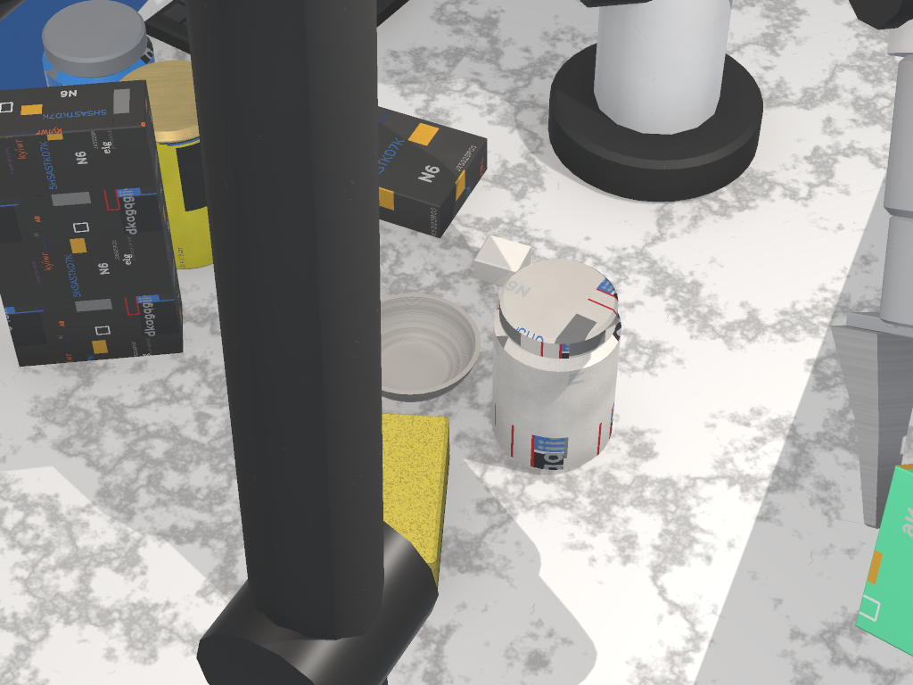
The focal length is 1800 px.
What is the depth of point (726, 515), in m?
0.978
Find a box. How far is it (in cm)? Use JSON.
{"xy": [85, 226], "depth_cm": 97.9}
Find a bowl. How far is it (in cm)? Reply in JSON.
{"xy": [424, 346], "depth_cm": 105.8}
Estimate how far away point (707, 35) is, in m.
1.093
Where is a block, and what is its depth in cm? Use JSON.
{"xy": [500, 259], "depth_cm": 109.0}
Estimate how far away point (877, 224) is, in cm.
113.6
